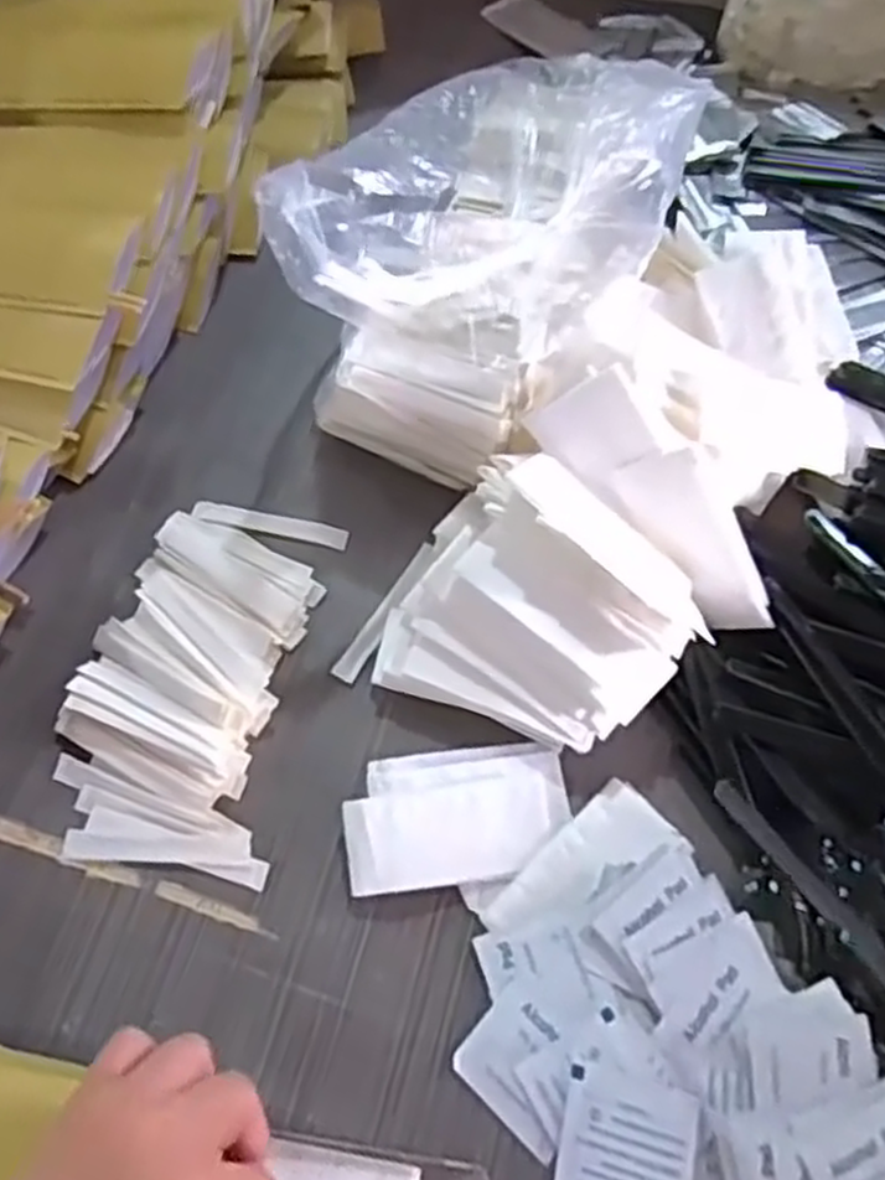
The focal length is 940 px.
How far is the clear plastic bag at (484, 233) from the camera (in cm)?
51.5
